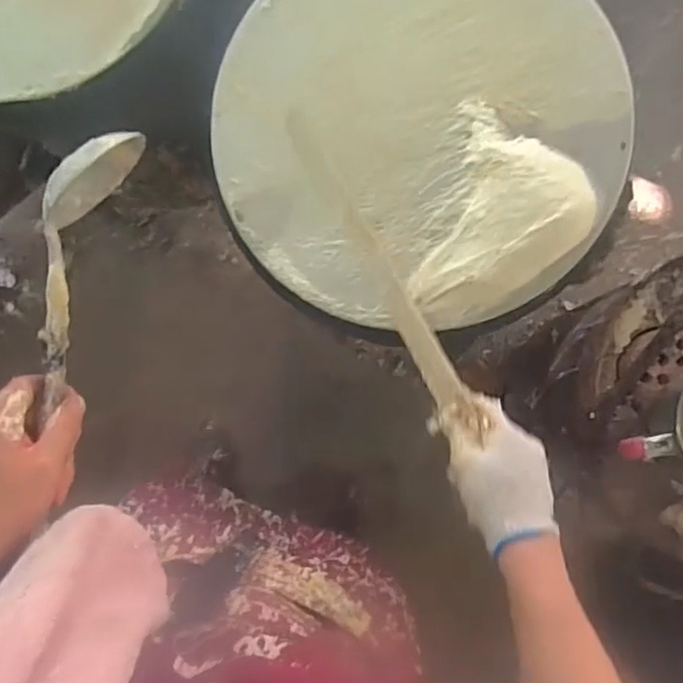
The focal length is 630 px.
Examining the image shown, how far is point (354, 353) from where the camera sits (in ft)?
4.40

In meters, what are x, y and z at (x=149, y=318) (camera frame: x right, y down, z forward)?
(-0.424, -0.048, 1.378)

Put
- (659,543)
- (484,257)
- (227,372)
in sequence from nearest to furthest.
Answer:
(484,257)
(659,543)
(227,372)

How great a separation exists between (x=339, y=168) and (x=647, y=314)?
397mm

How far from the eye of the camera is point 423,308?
576 mm

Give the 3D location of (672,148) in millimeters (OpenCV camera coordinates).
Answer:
(699, -407, 1353)

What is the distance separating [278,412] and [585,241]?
865 millimetres

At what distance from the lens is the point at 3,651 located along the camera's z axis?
25.5 centimetres

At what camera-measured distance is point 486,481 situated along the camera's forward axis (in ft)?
1.66

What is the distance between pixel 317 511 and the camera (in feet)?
4.24

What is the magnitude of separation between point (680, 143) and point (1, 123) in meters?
1.30

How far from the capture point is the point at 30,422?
42.0 cm

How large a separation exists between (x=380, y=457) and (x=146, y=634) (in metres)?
1.00

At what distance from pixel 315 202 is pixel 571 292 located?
897 millimetres

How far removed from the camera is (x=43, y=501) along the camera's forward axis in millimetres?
402

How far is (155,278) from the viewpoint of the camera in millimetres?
1379

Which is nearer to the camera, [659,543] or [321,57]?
[321,57]

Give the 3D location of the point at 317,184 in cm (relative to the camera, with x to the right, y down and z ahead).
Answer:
(-2.3, -14.7, 59.2)

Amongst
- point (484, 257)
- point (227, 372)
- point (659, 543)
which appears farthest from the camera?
point (227, 372)

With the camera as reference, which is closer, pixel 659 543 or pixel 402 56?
pixel 402 56

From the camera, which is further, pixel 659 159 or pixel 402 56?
pixel 659 159

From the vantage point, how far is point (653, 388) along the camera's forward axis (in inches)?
27.69

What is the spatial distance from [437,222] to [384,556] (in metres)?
0.87
